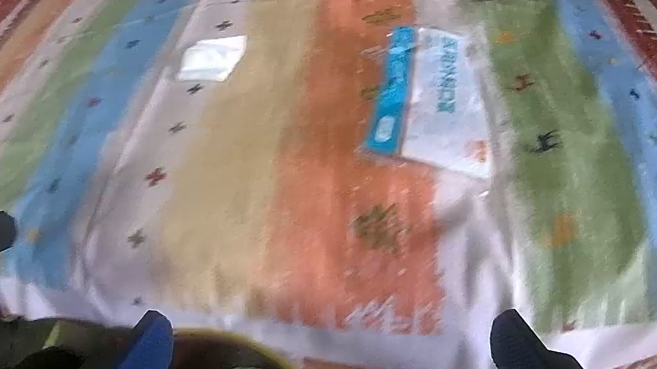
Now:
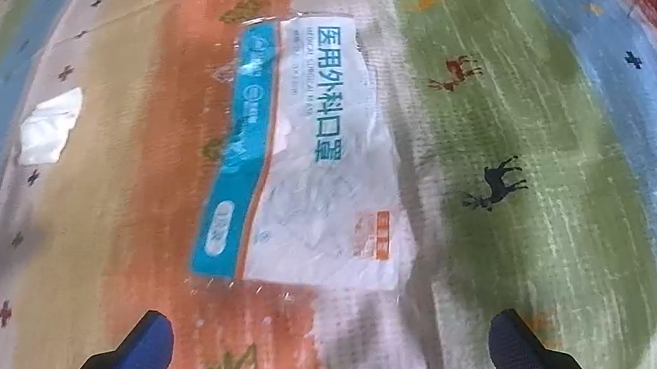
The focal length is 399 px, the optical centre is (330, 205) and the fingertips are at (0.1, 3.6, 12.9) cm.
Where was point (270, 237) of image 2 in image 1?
[418, 138]
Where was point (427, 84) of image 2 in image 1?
[504, 86]
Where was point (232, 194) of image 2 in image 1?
[391, 114]
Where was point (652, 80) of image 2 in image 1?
[645, 108]
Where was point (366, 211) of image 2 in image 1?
[471, 139]
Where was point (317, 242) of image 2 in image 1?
[445, 146]
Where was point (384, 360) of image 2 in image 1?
[477, 223]
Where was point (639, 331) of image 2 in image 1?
[629, 240]
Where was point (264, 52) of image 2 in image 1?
[407, 44]
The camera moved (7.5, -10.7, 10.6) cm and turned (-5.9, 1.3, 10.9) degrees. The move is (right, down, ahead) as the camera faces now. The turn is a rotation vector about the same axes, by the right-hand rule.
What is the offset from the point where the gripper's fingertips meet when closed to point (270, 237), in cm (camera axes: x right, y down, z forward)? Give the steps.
Match in image 1: (418, 138)
Lens distortion: small
Corrected for the turn = (418, 138) rotated by (5.9, -1.3, -10.9) degrees = (392, 80)
Shift in y = 80 - 237 = -157 px
Pixels from centre = 80 - 205 = -125 px
Depth = (focal length * move down - pixels from centre * move ahead) / shift = (399 * (-10.7) - (-125) * 10.6) / (-157) = (-4269.3 - (-1325)) / (-157) = -2944.3 / (-157) = 18.8 cm
Right of the camera = (x - centre x) * depth / focal length = (270 - 330) * 18.8 / 399 = -2.8 cm
Down from the camera = (y - centre y) * depth / focal length = (237 - 205) * 18.8 / 399 = 1.5 cm
Offset = (right, down, depth) - fingertips = (-2.8, 1.5, 18.8) - (0.1, 3.6, 12.9) = (-2.9, -2.1, 5.9) cm
Between the fingers? no
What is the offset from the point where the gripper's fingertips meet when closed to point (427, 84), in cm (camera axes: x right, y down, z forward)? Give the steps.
Match in image 1: (504, 86)
Lens distortion: too large to triangulate
Depth ≈ 23.2 cm
Right of the camera ≈ 5.9 cm
Down from the camera ≈ -7.4 cm
Offset = (right, down, depth) - fingertips = (5.9, -7.4, 23.2) - (0.1, 3.6, 12.9) = (5.8, -11.0, 10.3) cm
Between the fingers? no
